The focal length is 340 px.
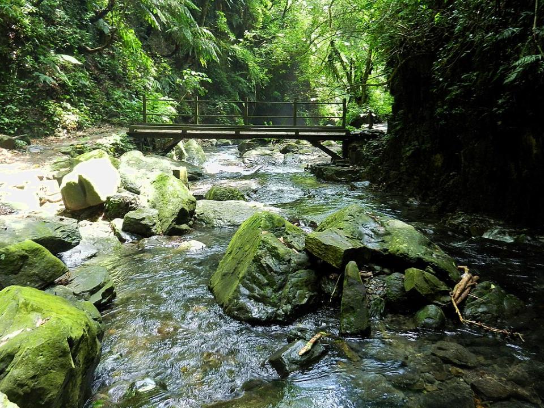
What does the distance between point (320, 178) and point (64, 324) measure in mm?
9762

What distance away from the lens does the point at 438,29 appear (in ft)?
23.4

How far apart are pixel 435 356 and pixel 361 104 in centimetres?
1309

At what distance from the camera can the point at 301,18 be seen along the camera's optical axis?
1588 cm

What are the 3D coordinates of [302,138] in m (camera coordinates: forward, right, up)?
(12.36, 1.12, 2.38)

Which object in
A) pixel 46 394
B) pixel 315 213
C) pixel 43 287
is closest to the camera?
pixel 46 394

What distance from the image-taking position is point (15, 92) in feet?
35.0

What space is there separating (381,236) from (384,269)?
19.4 inches

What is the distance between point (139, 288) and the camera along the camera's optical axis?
4354 mm

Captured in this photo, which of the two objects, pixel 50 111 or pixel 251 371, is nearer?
pixel 251 371

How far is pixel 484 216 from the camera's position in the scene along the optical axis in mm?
6096

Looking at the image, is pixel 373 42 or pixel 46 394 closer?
pixel 46 394

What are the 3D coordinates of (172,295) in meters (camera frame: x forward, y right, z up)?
(4.17, -1.22, -1.13)

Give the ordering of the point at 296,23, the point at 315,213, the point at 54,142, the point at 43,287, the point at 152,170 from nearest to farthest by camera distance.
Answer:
the point at 43,287 → the point at 315,213 → the point at 152,170 → the point at 54,142 → the point at 296,23

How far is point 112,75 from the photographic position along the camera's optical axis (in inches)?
587

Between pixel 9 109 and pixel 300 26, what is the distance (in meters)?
11.9

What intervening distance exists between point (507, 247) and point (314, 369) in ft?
13.3

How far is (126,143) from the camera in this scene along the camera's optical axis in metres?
11.4

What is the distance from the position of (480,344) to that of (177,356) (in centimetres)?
274

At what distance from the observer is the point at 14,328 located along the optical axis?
7.41 feet

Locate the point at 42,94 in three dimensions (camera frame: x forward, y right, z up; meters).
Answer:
(11.23, -7.59, 3.63)

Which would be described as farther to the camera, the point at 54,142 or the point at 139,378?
the point at 54,142

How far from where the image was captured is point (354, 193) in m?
9.22
